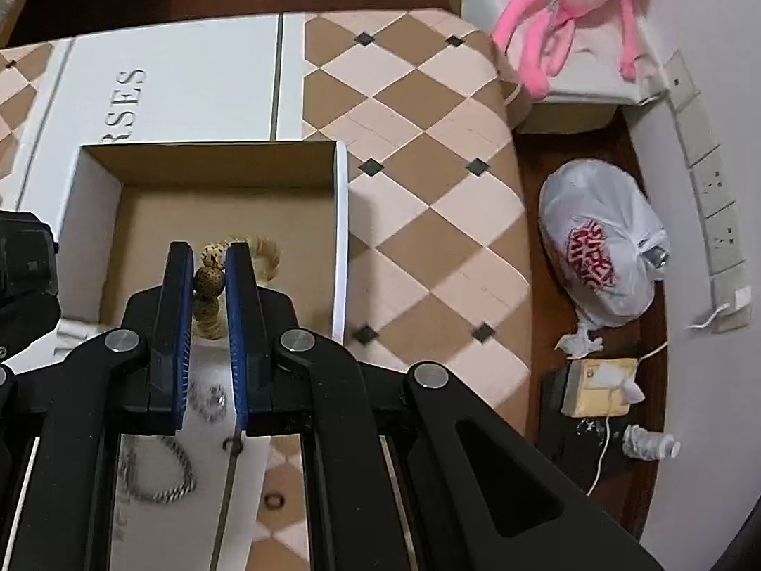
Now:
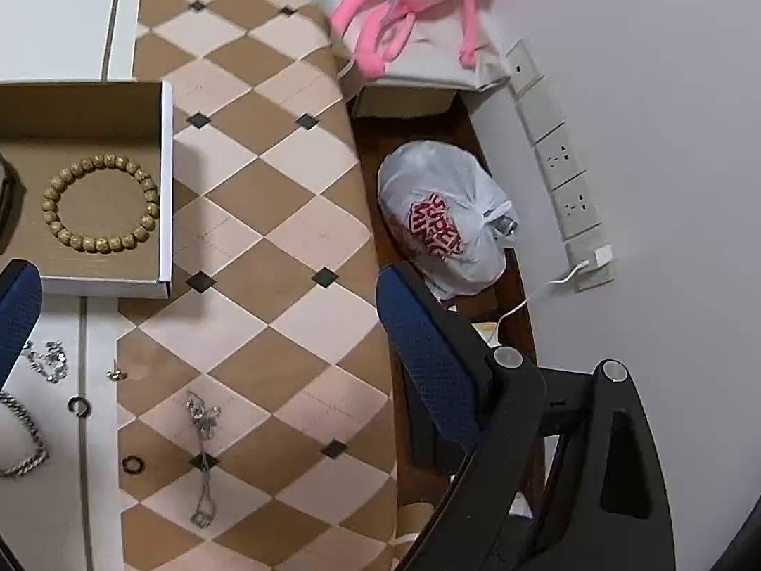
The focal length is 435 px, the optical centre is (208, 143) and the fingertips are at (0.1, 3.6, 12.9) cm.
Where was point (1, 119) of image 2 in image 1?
[168, 171]
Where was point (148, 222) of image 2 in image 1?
[319, 277]
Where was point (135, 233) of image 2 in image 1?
[305, 287]
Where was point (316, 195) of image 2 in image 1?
[483, 246]
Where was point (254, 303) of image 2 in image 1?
[413, 356]
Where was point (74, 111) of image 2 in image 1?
[245, 166]
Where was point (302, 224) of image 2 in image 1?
[467, 278]
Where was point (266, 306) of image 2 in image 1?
[423, 359]
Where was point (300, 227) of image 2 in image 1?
[464, 281]
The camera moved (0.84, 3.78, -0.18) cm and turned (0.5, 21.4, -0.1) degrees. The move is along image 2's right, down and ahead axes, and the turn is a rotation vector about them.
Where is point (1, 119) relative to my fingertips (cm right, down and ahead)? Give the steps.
In image 1: (168, 171)
Lens distortion: noticeable, but triangulation still works here
With the camera's turn undone = (168, 171) rotated by (-0.5, -21.4, 0.1) degrees = (-10, 178)
Disparity in y = 178 - 119 = 59 px
Pixels from centre = 178 - 143 = 35 px
Depth = (focal length * move down - pixels from centre * move ahead) / disparity = (435 * 3.78 - 35 * (-0.18)) / 59 = (1644.3 - (-6.3)) / 59 = 1650.6 / 59 = 28.0 cm
Right of the camera ~ -14.5 cm
Down from the camera ~ -1.7 cm
Offset = (right, down, depth) - fingertips = (-14.5, -1.7, 28.0) - (0.1, 3.6, 12.9) = (-14.6, -5.3, 15.1) cm
Would the fingertips close on that exact spot? no
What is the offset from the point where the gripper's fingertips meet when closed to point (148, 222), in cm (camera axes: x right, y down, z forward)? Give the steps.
In image 1: (319, 277)
Lens distortion: too large to triangulate
Depth by eye ~ 28.0 cm
Right of the camera = (x - centre x) * depth / focal length = (148 - 208) * 28.0 / 435 = -3.9 cm
Down from the camera = (y - centre y) * depth / focal length = (222 - 143) * 28.0 / 435 = 5.1 cm
Offset = (right, down, depth) - fingertips = (-3.9, 5.1, 28.0) - (0.1, 3.6, 12.9) = (-4.0, 1.5, 15.1) cm
Would the fingertips close on that exact spot? no
